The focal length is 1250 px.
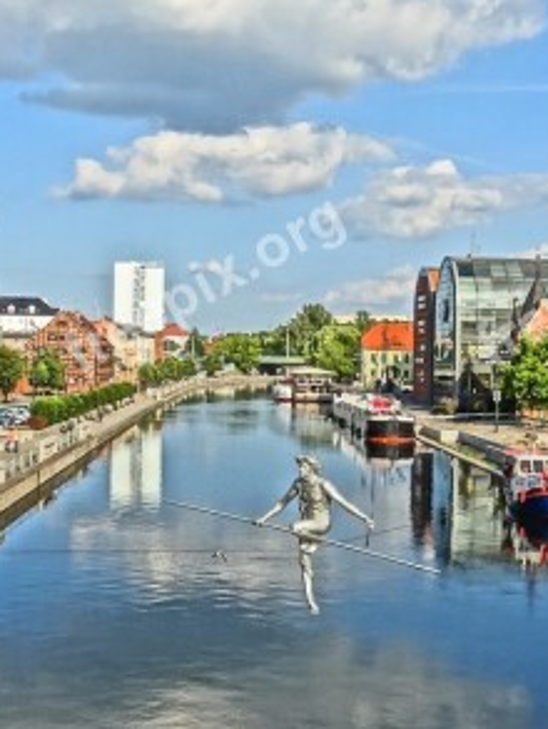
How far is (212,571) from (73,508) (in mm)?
18260

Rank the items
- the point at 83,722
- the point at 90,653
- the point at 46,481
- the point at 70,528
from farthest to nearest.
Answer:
the point at 46,481, the point at 70,528, the point at 90,653, the point at 83,722

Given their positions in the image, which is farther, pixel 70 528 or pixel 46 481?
pixel 46 481

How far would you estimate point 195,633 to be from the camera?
3310 centimetres

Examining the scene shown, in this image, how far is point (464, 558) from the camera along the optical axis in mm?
46328

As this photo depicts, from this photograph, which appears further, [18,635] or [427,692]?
[18,635]

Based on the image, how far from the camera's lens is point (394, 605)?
122ft

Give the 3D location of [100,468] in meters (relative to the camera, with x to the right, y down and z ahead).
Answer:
(-10.82, 6.57, 78.29)

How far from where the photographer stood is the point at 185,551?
46786 millimetres

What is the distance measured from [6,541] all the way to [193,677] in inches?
883

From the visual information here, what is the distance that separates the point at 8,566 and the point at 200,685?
694 inches

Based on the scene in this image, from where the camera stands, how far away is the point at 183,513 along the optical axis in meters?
57.8

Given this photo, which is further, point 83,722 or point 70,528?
point 70,528

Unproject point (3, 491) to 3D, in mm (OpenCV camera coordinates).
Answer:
(-12079, 5700, 55998)

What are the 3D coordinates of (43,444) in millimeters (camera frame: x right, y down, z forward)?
(-13520, 4707, 73521)

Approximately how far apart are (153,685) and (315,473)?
1008cm

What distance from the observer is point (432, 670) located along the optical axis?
29.6 meters

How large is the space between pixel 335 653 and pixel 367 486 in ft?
130

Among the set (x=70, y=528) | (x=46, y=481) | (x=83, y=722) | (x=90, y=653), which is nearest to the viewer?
(x=83, y=722)

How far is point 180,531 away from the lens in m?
51.9

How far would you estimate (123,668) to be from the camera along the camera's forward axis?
1160 inches

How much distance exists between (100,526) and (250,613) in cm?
1871

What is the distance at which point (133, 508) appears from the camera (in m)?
58.9
